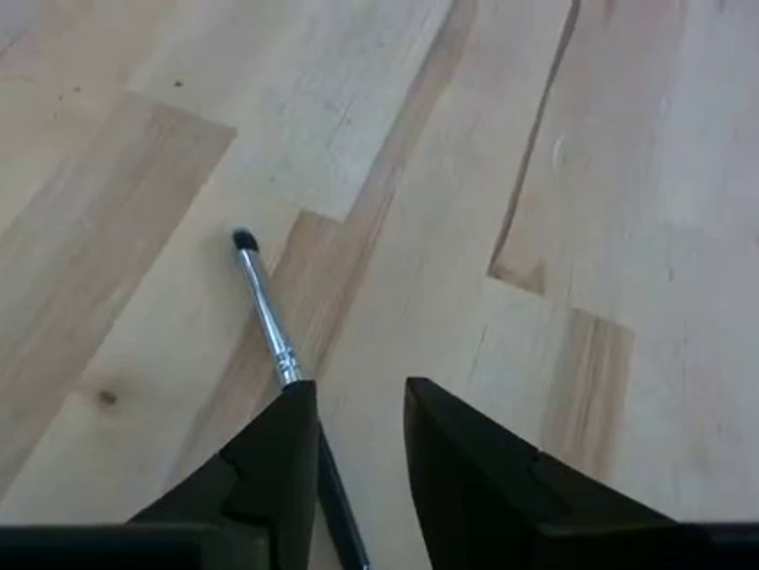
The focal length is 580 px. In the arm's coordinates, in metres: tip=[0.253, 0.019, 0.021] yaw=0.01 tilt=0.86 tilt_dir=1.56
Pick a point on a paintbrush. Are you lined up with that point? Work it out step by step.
Paintbrush: pixel (269, 327)
Going straight down, the gripper lands at: (357, 459)
Error right in the image: about -0.023 m
Error up in the image: about 0.033 m
Image right, in the arm's axes = (cos(yaw), sin(yaw)) = (cos(0.01), sin(0.01)) = (1.000, 0.010)
Image up, in the arm's axes = (-sin(yaw), cos(yaw)) = (-0.010, 1.000)
Move = error right * image right + error up * image up = -0.023 * (1.000, 0.010) + 0.033 * (-0.010, 1.000) = (-0.023, 0.033) m
Target = tip + move = (0.253, 0.019) + (-0.023, 0.033) = (0.230, 0.052) m
Length of the move = sqrt((-0.023)^2 + 0.033^2) = 0.040 m
Lined up (within 0.02 m)? 0.040 >= 0.02, so no
